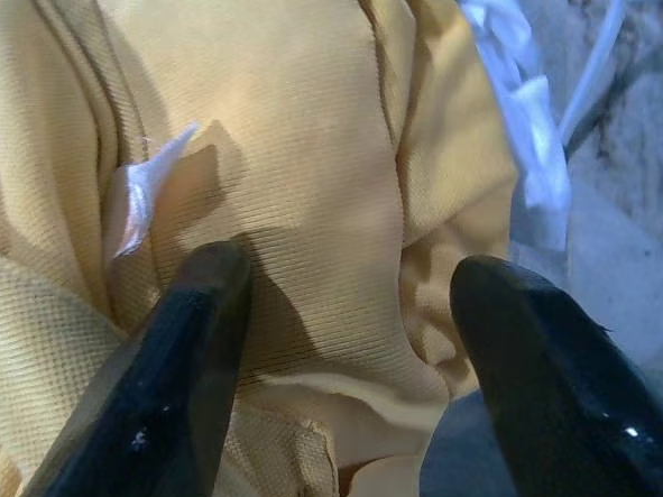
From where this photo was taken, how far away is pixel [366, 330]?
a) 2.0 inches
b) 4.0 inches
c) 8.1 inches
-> b) 4.0 inches
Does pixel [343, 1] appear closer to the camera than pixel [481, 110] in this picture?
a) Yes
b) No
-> a) Yes
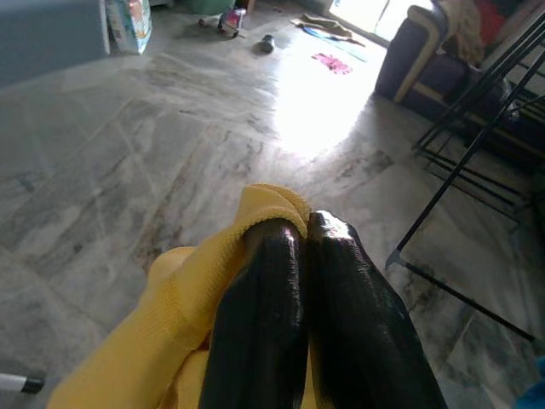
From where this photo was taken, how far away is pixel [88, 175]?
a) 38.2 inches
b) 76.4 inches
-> a) 38.2 inches
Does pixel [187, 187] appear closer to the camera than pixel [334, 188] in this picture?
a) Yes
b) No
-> a) Yes
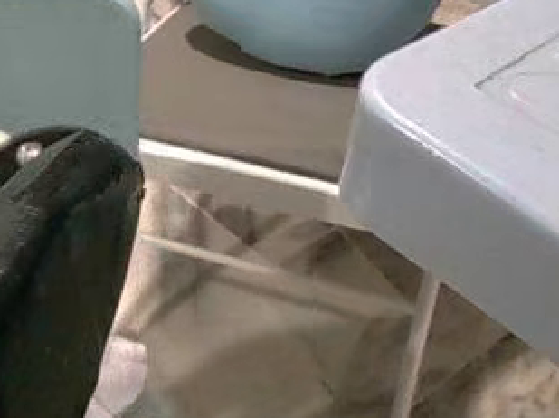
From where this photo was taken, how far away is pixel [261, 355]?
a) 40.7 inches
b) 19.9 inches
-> a) 40.7 inches
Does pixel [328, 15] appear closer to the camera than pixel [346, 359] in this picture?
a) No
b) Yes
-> b) Yes
